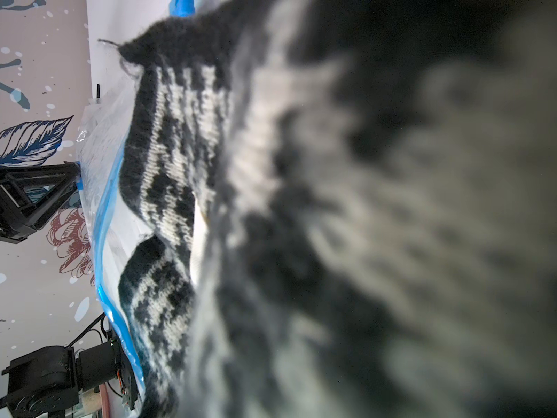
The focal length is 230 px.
Q1. depth of point (171, 190)
Use meters. No need to be exact.
A1. Roughly 0.09 metres

Q2. Point (7, 160) is how far from the camera, in meters? No need to be exact.
A2. Roughly 0.49 metres

Q3. How far is point (1, 23) from point (171, 190), in meters? No need to be exact.
A3. Roughly 0.77 metres

Q4. Is the distance from the camera to point (77, 358) smaller than the distance from the camera to point (1, 23)? Answer yes or no.
A4. Yes

